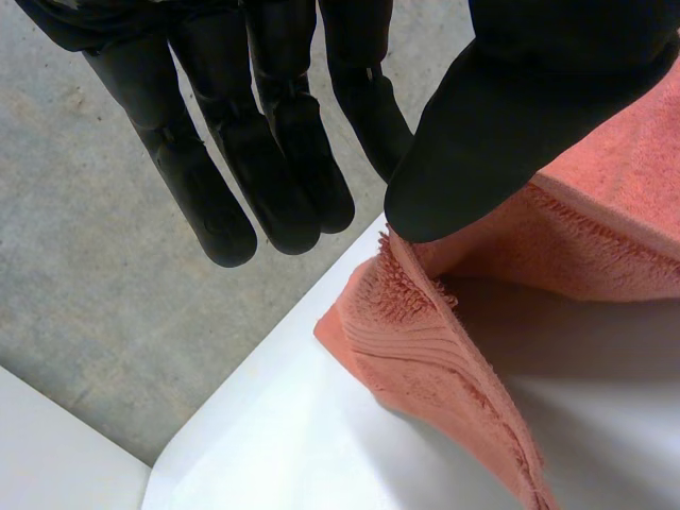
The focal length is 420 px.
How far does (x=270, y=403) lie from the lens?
432 millimetres

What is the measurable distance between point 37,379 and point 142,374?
13.2cm

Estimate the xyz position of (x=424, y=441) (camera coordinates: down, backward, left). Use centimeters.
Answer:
(10.4, -23.5, -4.7)

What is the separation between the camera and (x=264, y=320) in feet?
2.102

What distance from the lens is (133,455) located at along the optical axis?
1.968 ft

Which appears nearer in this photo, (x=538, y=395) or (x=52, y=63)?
(x=538, y=395)

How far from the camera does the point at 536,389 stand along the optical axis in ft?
0.679

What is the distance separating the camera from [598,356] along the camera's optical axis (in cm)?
19.8

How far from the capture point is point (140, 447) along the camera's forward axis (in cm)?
60.6

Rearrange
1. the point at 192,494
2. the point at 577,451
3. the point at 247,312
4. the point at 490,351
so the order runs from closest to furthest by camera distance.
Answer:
the point at 577,451, the point at 490,351, the point at 192,494, the point at 247,312

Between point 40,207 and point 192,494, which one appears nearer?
point 192,494

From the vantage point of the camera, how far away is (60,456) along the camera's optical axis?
19.37 inches

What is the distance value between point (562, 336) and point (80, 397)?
62.2 centimetres

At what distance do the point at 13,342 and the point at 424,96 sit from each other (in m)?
0.698

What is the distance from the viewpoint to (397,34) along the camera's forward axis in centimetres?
65.6

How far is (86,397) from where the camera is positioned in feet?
1.908

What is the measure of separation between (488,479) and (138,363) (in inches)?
21.42

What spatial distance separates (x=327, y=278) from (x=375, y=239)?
0.094 metres

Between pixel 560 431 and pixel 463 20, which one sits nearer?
pixel 560 431

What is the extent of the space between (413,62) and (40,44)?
1.706 ft

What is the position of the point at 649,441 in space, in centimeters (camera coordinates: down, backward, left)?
(6.9, -15.6, -11.7)

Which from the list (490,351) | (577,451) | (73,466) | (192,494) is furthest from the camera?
(73,466)

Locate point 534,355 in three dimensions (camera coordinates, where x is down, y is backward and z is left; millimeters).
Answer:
(52, -222, -104)
